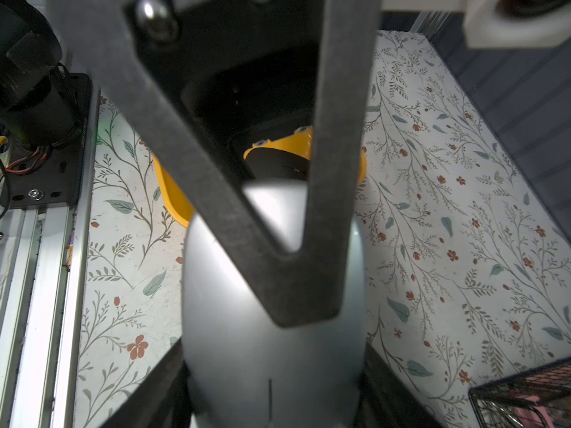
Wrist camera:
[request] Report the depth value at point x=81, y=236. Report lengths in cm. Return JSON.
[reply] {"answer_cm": 25.8}
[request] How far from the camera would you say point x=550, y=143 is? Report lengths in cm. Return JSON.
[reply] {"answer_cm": 45.7}
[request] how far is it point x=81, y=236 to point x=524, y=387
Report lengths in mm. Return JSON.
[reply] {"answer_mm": 523}
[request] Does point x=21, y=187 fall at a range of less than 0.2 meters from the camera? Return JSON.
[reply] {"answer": false}
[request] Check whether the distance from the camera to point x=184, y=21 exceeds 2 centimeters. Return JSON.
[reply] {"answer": true}
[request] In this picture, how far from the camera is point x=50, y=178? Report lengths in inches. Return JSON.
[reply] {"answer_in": 10.5}
